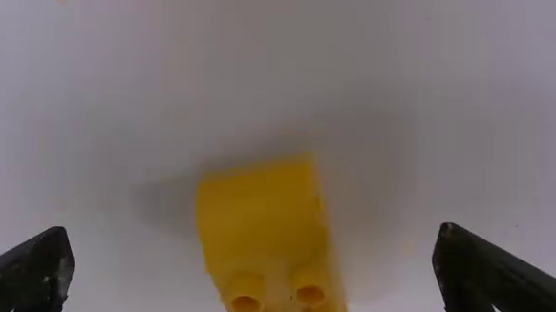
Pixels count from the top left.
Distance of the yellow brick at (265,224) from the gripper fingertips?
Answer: 1.1cm.
